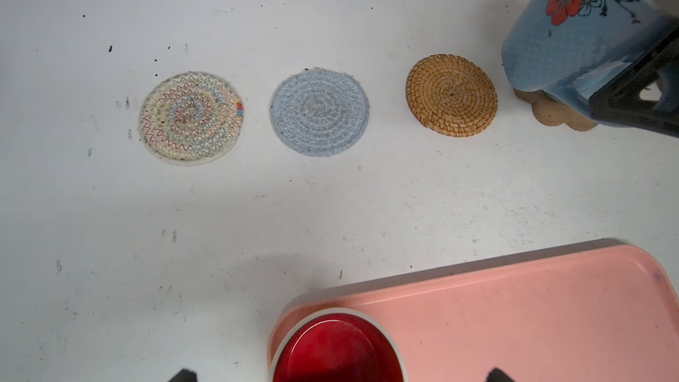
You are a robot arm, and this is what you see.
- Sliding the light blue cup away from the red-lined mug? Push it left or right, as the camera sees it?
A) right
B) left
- A
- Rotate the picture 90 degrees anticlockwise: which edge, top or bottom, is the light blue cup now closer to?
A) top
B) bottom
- A
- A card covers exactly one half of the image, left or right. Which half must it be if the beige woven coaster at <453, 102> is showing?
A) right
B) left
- B
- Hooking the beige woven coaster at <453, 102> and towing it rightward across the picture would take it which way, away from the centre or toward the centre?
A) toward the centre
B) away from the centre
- B
